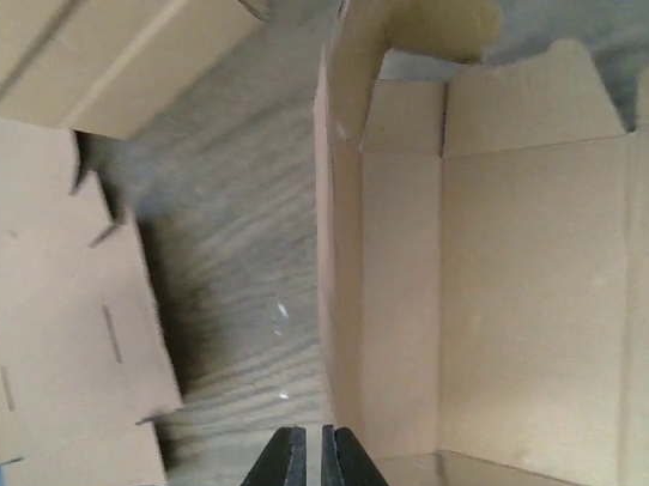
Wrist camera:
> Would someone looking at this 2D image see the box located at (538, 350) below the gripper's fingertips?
No.
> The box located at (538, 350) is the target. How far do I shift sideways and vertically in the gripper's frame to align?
9.8 cm to the right, then 3.8 cm down.
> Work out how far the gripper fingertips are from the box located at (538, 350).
About 14.5 cm.
